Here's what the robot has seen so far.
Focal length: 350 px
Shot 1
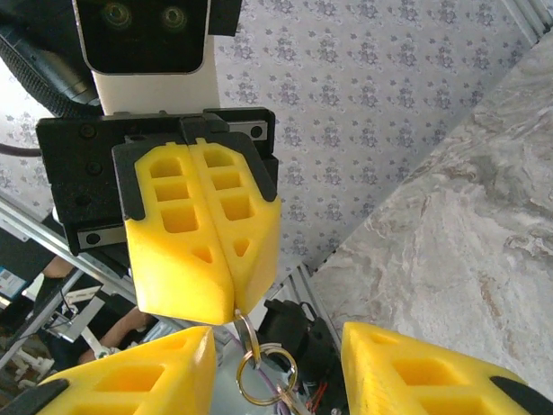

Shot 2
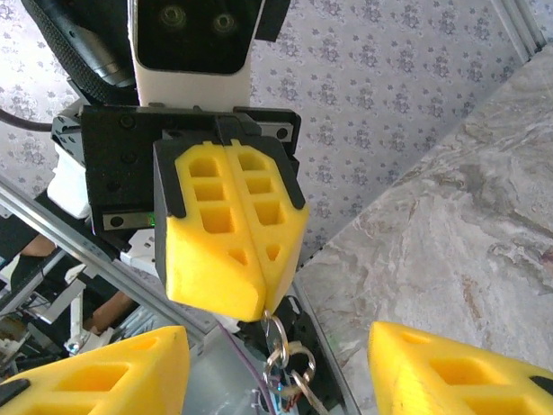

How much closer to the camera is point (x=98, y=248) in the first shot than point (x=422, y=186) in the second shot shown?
51.6 centimetres.
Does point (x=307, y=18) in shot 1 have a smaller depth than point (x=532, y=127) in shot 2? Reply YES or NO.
NO.
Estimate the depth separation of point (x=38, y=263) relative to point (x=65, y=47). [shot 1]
67.8 centimetres.
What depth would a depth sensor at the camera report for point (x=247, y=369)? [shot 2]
65.3 centimetres.
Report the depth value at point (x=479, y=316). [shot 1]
41.8 centimetres.
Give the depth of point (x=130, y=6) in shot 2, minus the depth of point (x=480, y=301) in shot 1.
-31.4 centimetres.
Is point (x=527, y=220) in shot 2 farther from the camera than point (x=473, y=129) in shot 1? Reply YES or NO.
NO.
